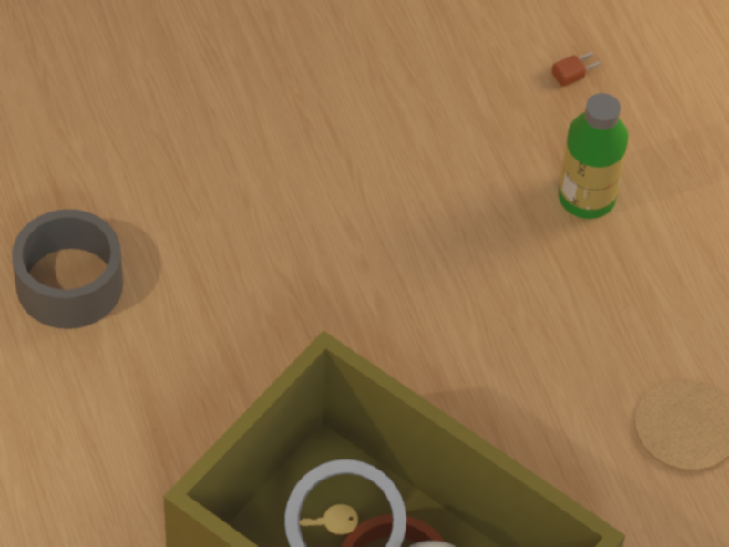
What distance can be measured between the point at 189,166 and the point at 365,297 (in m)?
0.21

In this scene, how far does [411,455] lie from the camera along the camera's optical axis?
2.12m

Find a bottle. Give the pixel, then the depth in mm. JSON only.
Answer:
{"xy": [593, 159], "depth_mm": 2250}

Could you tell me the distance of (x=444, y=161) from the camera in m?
2.35

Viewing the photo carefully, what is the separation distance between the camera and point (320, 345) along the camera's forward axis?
6.868 ft

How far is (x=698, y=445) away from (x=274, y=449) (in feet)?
1.19

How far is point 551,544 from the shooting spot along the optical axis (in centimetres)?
206.6

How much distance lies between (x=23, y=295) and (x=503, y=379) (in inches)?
16.55

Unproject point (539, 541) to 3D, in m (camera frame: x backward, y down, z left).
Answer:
(-2.076, 0.216, -0.141)

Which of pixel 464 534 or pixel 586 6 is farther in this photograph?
pixel 586 6

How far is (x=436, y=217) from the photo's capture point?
231.8 cm

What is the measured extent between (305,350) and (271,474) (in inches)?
4.94

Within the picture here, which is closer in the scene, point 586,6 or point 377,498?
point 377,498

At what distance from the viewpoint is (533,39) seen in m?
2.44

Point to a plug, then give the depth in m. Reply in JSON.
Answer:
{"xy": [571, 69], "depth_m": 2.400}

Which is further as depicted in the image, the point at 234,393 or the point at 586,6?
the point at 586,6

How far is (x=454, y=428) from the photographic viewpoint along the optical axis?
2053 mm

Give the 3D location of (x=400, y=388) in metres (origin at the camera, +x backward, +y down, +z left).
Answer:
(-2.072, 0.093, -0.029)

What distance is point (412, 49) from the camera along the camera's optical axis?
242.8cm
